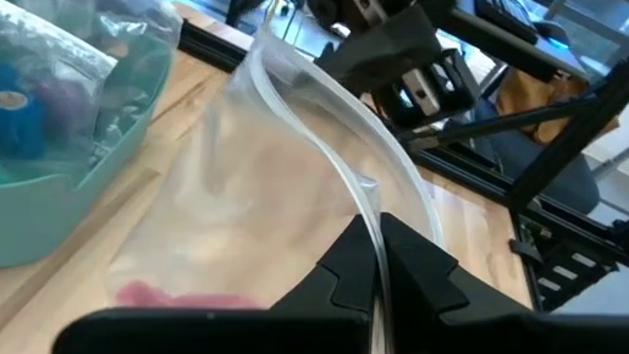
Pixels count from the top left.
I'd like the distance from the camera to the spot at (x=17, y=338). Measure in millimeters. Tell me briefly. The spot at (x=17, y=338) lies at roughly 304 mm from the camera.
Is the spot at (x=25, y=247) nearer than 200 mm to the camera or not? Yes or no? No.
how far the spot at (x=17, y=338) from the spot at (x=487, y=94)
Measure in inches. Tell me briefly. The estimated distance from the spot at (x=487, y=94) to the spot at (x=17, y=338) is 68.0 in.
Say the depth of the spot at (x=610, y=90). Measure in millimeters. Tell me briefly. From the lens, the spot at (x=610, y=90) is about 561 mm away.
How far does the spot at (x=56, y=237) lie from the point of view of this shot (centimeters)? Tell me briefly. The spot at (x=56, y=237) has a depth from the camera of 34.6 cm.
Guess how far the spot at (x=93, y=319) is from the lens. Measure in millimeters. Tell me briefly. Along the camera's viewing axis, the spot at (x=93, y=319) is 36 mm out.
